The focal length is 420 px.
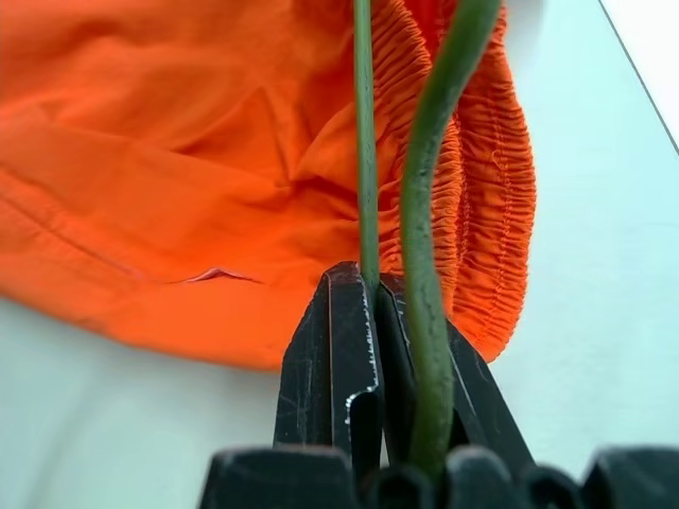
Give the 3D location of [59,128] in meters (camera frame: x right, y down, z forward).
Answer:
(-0.110, -0.050, 0.166)

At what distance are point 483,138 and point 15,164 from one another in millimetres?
171

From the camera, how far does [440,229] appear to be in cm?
11.0

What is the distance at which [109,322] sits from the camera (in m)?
0.151

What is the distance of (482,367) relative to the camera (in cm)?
6.2

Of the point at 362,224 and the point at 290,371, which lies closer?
the point at 290,371

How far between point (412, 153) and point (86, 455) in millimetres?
167

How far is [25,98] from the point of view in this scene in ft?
0.566

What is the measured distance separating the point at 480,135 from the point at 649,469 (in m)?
0.087

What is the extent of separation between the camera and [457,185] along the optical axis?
0.110 metres

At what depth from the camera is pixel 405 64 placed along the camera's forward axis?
0.105 meters

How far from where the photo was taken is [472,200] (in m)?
0.117

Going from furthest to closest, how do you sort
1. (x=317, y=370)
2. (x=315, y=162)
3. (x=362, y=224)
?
1. (x=315, y=162)
2. (x=362, y=224)
3. (x=317, y=370)

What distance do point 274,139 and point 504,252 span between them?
9.0 centimetres

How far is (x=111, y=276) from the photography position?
0.516ft

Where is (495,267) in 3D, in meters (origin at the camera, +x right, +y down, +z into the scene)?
(0.044, 0.004, 0.114)
